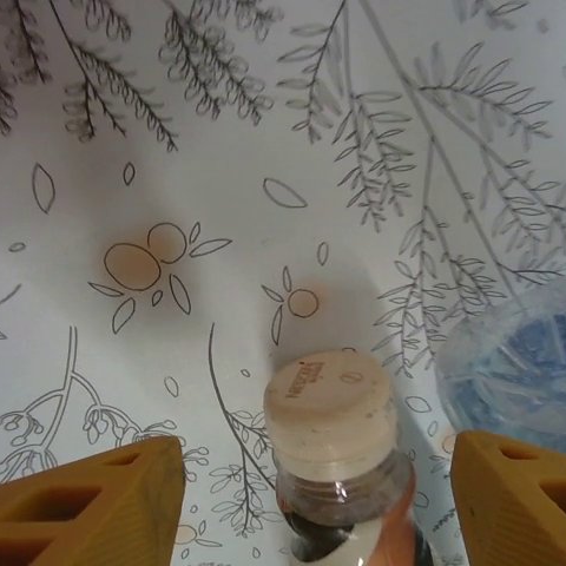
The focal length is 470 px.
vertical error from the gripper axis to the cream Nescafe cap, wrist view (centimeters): up 0.2
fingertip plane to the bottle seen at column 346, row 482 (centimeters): 0.6
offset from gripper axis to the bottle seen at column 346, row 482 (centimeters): right 0.7, down 1.5
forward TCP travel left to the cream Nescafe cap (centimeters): 1.3
